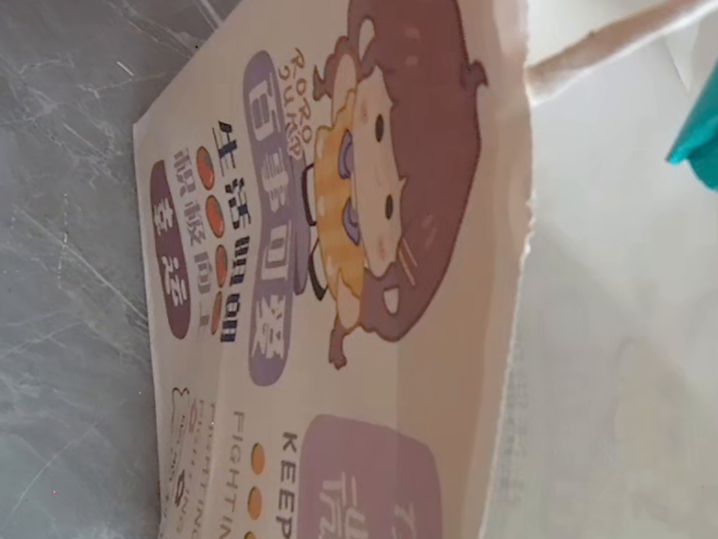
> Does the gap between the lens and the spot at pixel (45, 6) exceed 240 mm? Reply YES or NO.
YES
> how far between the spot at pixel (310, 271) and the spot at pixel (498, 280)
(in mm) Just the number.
69
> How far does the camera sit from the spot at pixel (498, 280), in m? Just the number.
0.098
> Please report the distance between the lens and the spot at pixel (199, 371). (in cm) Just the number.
24.7
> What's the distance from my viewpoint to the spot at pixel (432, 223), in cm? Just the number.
11.5
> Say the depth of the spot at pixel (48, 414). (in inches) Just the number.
12.6
